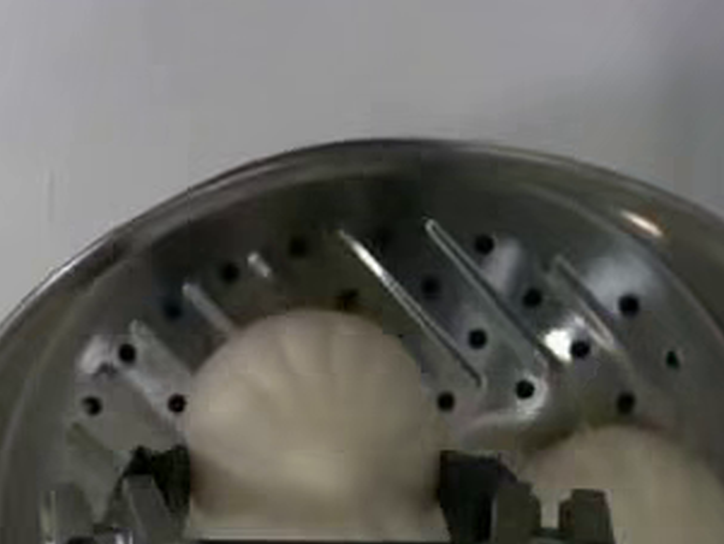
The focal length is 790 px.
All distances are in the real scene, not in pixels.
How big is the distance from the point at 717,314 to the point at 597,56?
0.187 meters

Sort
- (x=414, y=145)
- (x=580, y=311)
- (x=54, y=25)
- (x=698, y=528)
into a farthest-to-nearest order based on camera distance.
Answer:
(x=54, y=25)
(x=580, y=311)
(x=698, y=528)
(x=414, y=145)

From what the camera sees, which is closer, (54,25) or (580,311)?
(580,311)

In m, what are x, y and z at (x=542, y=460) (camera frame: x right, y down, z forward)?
(0.060, 0.064, 0.275)

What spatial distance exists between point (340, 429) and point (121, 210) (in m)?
0.231

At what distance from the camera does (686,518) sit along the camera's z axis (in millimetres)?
257

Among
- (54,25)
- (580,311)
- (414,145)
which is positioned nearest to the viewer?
(414,145)

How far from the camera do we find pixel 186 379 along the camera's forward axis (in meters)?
0.270

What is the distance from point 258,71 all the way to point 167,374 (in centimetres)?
18.9

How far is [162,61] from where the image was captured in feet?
1.289

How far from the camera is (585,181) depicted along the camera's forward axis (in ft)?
0.656

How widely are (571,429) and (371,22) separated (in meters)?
0.225

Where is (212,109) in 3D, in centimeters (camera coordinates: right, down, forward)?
(-7.7, -8.3, 39.9)

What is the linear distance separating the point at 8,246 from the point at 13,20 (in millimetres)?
116

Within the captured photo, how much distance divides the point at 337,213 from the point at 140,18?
19.5cm

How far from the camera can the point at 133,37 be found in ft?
1.279

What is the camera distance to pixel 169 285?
0.865 feet

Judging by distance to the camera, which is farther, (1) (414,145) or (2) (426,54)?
(2) (426,54)

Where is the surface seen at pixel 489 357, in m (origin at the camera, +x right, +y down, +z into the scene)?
(0.043, 0.029, 0.278)

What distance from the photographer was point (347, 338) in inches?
9.41

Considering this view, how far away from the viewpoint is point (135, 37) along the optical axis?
39.0 centimetres

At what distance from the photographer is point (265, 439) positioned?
0.220m

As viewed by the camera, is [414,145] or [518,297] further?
[518,297]
